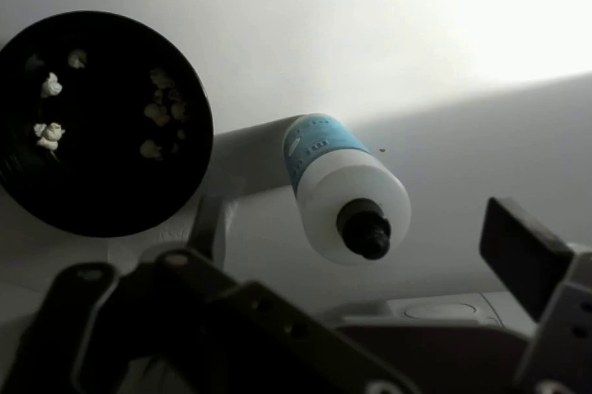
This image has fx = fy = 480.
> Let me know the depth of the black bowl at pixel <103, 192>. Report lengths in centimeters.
about 43.3 cm
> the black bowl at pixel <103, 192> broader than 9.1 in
no
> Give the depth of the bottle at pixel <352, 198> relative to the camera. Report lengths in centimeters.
about 26.2 cm
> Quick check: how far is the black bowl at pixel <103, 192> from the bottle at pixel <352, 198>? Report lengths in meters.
about 0.258 m
